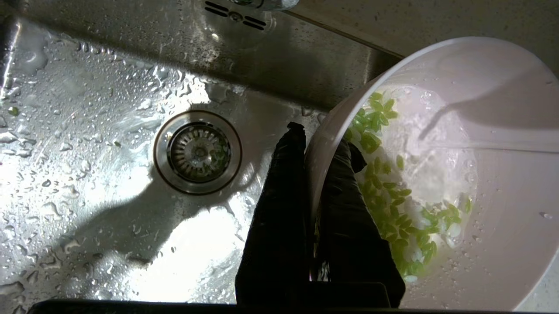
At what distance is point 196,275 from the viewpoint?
0.42 meters

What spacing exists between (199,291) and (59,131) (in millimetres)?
288

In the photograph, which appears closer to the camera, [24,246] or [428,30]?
[428,30]

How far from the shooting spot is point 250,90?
0.44m

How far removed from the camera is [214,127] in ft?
1.40

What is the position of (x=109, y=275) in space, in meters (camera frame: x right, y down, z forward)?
(-0.231, 0.155, 0.387)

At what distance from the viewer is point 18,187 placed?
1.165 ft

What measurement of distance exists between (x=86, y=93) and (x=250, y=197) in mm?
260

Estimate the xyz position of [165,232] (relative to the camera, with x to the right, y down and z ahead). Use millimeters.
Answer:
(-161, 100, 404)

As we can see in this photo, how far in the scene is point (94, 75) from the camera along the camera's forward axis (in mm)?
378

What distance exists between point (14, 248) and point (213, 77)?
1.098ft

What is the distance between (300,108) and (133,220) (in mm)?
296

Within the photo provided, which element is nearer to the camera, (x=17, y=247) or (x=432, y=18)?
(x=432, y=18)

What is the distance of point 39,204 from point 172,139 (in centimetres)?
18.2

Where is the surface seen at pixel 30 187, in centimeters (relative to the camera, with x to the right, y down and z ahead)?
(-31.4, 3.3, 35.9)

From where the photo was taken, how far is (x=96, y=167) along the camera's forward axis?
0.38m

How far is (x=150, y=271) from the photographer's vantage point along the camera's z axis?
0.40 meters

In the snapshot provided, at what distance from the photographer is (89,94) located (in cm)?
37.6

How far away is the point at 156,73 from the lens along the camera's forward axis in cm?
40.2

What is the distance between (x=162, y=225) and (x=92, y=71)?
0.23 m

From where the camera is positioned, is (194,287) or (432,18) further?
(194,287)
